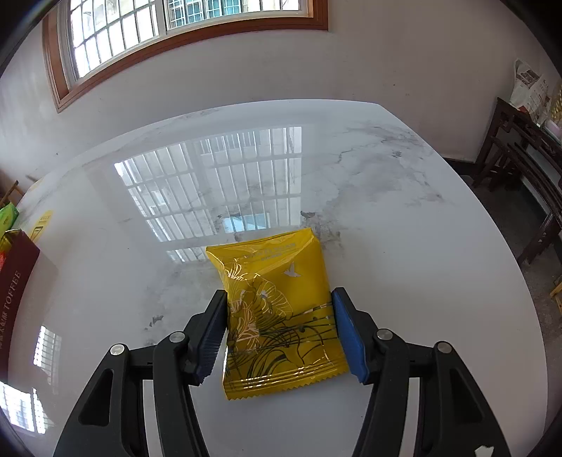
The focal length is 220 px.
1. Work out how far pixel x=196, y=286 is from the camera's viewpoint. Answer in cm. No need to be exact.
approx. 13 cm
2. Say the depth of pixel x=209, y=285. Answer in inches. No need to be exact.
approx. 5 in
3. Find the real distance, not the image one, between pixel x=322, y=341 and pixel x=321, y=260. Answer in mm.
approx. 42 mm
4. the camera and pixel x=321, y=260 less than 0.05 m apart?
no
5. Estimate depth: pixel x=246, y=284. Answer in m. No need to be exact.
approx. 0.10 m
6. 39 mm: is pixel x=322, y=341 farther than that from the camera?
yes
